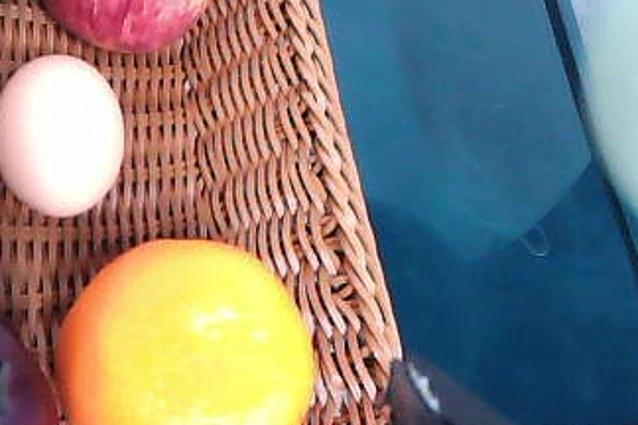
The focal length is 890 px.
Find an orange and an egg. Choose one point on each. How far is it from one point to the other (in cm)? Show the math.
Orange: pixel (184, 359), depth ≈ 25.0 cm
Egg: pixel (56, 117), depth ≈ 28.7 cm
Gap across the image ≈ 8.2 cm
Depth gap = 28.7 - 25.0 = 3.7 cm
Distance = √(gap across the image² + depth gap²) = √(8.2² + 3.7²) = 9.0 cm
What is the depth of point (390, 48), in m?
0.418
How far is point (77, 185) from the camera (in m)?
0.285
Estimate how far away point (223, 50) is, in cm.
34.9
